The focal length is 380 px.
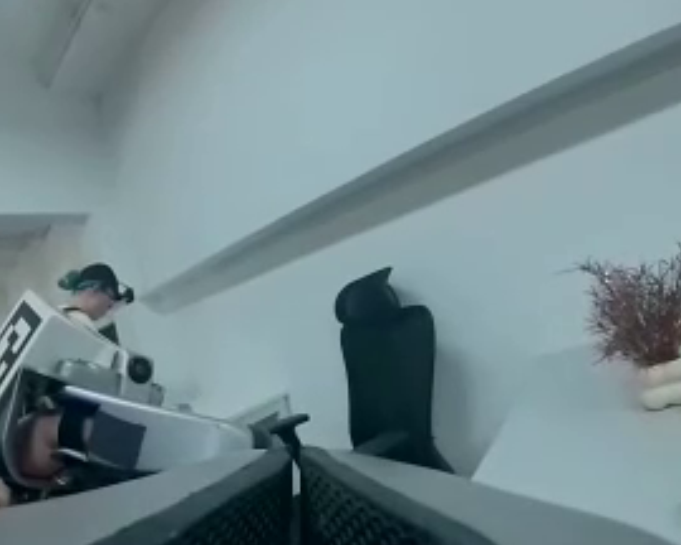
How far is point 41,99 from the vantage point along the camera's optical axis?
6.729 feet

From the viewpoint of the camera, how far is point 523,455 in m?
0.591

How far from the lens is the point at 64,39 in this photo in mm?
1877

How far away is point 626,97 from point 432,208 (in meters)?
0.687

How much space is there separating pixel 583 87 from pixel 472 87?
331 millimetres

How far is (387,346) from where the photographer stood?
4.227 ft

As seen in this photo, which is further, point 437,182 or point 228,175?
point 228,175

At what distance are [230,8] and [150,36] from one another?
802 millimetres

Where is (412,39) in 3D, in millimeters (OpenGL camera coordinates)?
(241, 742, -1110)

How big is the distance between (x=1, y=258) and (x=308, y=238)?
3966 mm

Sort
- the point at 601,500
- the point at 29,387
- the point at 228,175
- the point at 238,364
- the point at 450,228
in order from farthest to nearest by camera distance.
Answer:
1. the point at 238,364
2. the point at 228,175
3. the point at 450,228
4. the point at 601,500
5. the point at 29,387

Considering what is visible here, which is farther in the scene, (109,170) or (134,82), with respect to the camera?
(109,170)

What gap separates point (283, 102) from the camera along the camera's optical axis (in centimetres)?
143.4

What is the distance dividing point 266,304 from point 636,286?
59.65 inches

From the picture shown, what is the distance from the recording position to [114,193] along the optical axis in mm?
2358

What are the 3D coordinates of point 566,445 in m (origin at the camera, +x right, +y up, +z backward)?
(0.382, -0.287, -0.571)

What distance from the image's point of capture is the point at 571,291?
1.066 meters

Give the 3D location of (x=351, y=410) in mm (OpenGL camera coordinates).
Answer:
(49, -536, -1450)

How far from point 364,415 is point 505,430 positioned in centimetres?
73.8

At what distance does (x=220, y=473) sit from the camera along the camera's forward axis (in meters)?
0.092

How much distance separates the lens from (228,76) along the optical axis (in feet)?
5.255

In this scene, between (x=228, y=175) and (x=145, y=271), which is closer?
(x=228, y=175)

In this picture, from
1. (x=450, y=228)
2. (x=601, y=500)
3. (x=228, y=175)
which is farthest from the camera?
(x=228, y=175)
